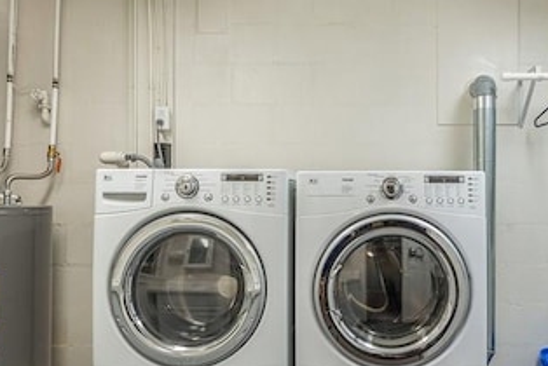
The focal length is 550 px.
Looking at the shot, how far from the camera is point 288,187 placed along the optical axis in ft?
7.03

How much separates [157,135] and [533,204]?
78.0 inches

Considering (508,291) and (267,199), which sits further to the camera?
(508,291)

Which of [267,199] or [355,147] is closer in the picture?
[267,199]

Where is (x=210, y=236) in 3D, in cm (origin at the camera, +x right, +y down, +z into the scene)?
(-23, 20, 211)

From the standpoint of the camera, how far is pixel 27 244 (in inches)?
106

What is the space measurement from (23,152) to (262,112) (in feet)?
4.06

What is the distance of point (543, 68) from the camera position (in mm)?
2719

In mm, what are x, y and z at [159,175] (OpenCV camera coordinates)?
(-413, -24, 2177)

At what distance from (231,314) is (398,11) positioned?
69.7 inches

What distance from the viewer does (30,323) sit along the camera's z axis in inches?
106

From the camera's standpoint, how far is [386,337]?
2.02 m

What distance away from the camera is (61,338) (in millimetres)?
3007

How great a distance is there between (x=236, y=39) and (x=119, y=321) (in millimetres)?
1569

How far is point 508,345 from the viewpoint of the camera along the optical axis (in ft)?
8.76

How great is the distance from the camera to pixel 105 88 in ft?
10.1

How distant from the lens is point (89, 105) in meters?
3.08

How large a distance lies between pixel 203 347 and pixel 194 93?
1427 millimetres

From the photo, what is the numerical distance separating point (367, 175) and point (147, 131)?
140cm

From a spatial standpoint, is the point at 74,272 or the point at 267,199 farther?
the point at 74,272

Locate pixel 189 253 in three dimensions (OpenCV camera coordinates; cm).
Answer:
(-31, 27, 217)
